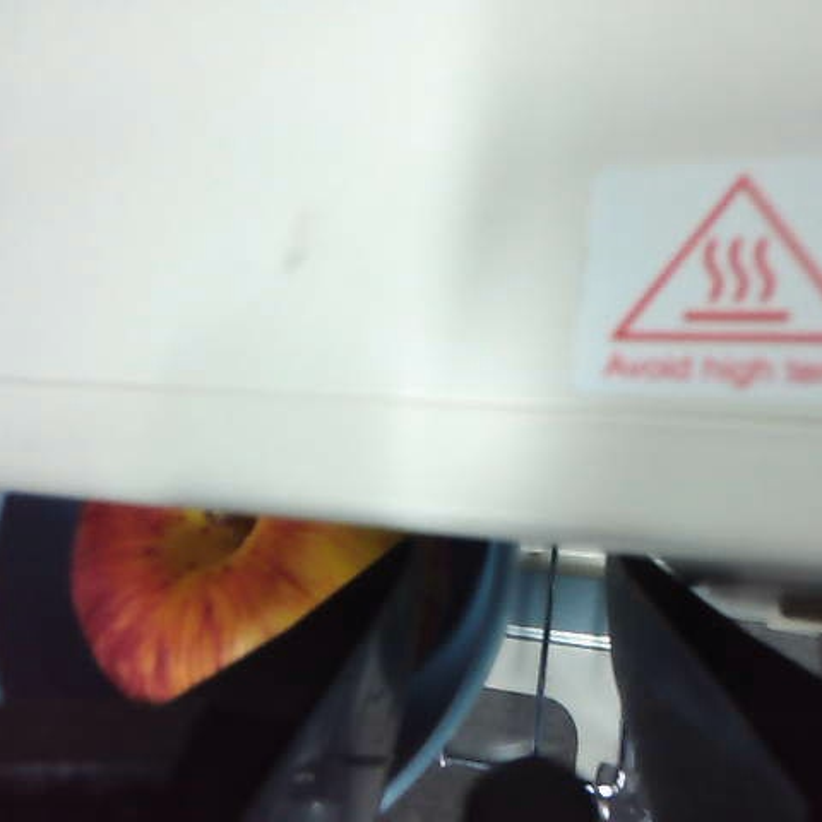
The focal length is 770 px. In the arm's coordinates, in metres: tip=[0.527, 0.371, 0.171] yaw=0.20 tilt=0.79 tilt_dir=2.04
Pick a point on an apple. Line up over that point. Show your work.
Apple: pixel (184, 591)
Spot straight below the gripper: (519, 557)
Gap right in the image ≈ -0.065 m
Gap up in the image ≈ -0.003 m
Image right, in the arm's axes = (cos(yaw), sin(yaw)) = (cos(0.20), sin(0.20)) = (0.980, 0.199)
Image up, in the arm's axes = (-sin(yaw), cos(yaw)) = (-0.199, 0.980)
Move = gap right · image right + gap up · image up = -0.065 · (0.980, 0.199) + (-0.003) · (-0.199, 0.980) = (-0.063, -0.016) m
New position = tip + move = (0.527, 0.371) + (-0.063, -0.016) = (0.464, 0.355) m
Length of the move = √((-0.063)² + (-0.016)²) = 0.065 m
Lined up to begin with (within 0.02 m)? 0.065 ≥ 0.02, so no
